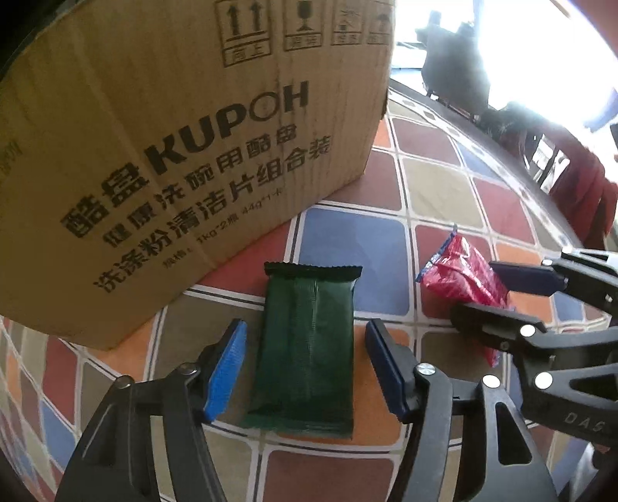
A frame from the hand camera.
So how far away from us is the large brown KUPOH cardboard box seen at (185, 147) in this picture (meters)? ~0.065 meters.
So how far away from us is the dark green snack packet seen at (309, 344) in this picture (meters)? ~0.107 meters.
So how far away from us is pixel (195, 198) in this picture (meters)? ~0.085 meters.
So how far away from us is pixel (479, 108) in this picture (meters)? ~0.768 meters.
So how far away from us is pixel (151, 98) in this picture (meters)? ~0.043 meters.
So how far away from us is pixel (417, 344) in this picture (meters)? ~0.117 meters.
